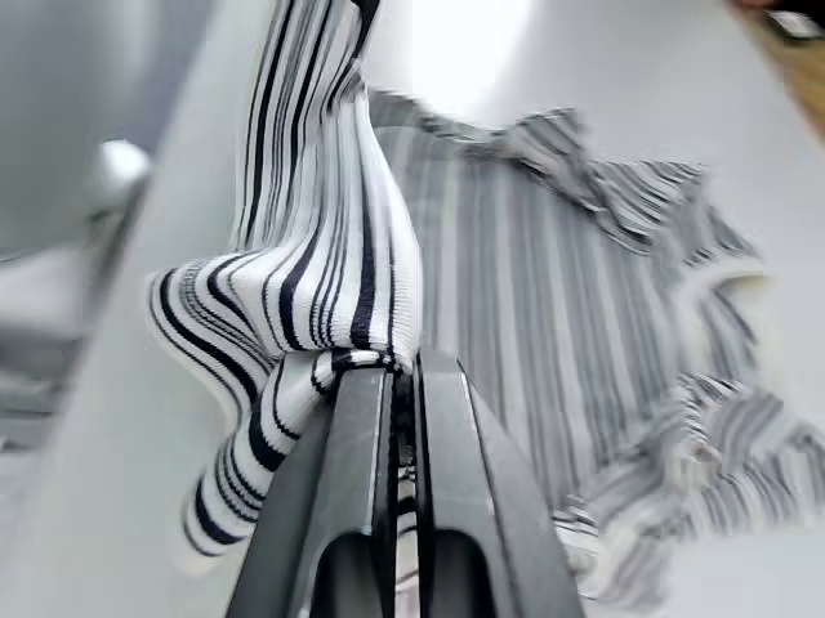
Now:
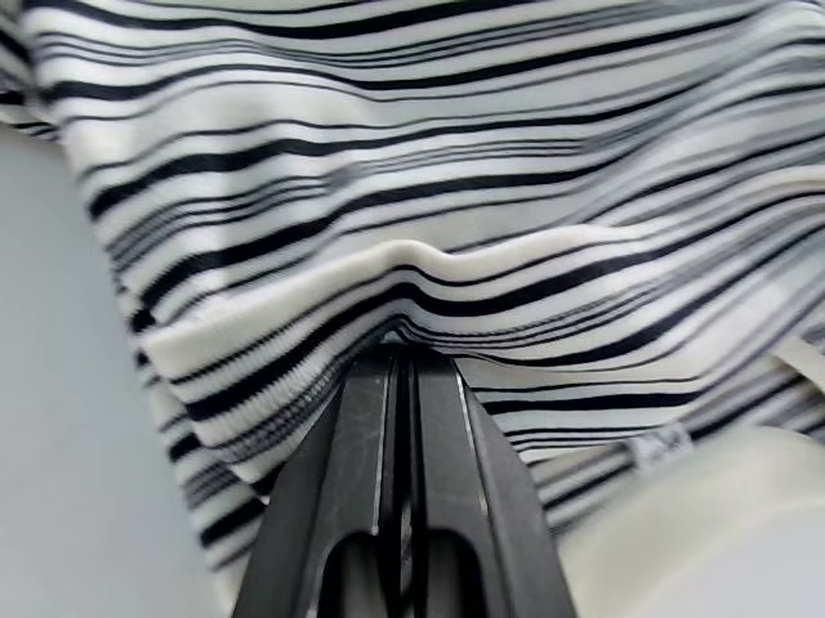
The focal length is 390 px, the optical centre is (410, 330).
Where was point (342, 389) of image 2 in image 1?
on the gripper
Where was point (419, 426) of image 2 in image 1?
on the gripper
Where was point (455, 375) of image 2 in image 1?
on the gripper
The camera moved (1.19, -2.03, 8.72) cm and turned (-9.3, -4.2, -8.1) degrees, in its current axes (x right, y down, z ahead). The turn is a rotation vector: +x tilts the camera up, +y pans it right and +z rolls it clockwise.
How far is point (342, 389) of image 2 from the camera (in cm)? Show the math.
Same point in image 1: it moves with the camera, so can't triangulate
Depth ≈ 7.5 cm
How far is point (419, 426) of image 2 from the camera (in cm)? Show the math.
Same point in image 1: it moves with the camera, so can't triangulate
Depth ≈ 6.7 cm
